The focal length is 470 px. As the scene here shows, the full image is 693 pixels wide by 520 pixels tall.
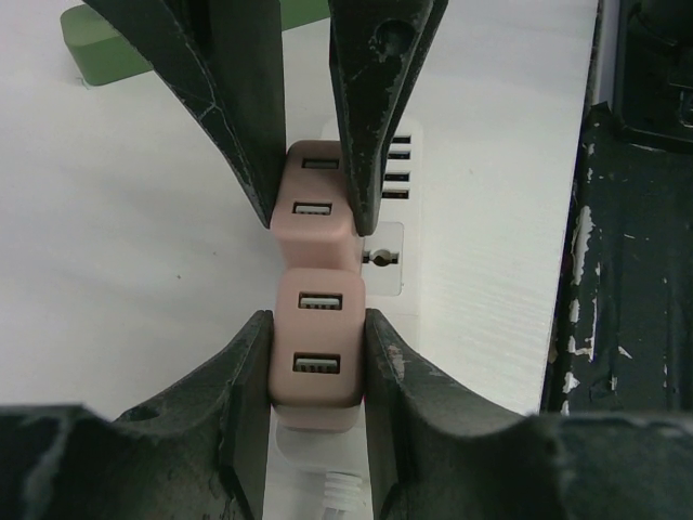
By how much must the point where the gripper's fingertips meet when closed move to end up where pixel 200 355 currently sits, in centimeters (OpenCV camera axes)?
(-5.6, 2.3, 5.6)

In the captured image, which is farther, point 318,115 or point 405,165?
point 318,115

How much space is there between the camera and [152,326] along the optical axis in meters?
0.212

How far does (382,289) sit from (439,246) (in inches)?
2.24

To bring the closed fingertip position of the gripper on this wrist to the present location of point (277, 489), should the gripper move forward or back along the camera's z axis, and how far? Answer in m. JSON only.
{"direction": "forward", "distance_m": 0.029}

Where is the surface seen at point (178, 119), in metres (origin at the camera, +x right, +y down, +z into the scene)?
(-0.103, -0.085, 0.280)

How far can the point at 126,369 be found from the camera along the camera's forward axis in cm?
20.2

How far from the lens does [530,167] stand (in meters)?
0.258

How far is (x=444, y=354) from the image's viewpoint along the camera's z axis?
205 millimetres

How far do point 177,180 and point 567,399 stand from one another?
22.0 cm

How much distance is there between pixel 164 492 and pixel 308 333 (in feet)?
0.262

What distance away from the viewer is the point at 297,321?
0.421 feet

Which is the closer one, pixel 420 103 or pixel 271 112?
pixel 271 112

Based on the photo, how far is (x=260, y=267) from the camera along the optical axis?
0.747ft

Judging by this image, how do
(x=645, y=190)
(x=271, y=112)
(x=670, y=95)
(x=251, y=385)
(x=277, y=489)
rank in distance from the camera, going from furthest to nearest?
1. (x=670, y=95)
2. (x=645, y=190)
3. (x=277, y=489)
4. (x=271, y=112)
5. (x=251, y=385)

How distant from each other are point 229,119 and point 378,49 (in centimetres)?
4.2

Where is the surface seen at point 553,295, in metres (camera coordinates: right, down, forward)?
(0.095, 0.016, 0.219)

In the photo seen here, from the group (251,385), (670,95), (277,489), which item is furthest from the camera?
(670,95)

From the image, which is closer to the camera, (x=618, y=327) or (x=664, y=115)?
(x=618, y=327)

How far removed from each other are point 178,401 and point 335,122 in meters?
0.221

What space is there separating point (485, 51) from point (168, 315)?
0.255 metres

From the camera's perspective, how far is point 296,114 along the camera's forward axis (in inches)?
11.05

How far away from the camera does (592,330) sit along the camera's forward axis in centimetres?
20.9

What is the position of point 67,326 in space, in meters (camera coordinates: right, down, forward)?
(-0.131, 0.031, 0.212)

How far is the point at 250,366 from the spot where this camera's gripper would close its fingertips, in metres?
0.052

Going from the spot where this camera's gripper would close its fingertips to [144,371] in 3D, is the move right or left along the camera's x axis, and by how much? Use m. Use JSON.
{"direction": "left", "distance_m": 0.080}

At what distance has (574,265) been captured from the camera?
0.227 meters
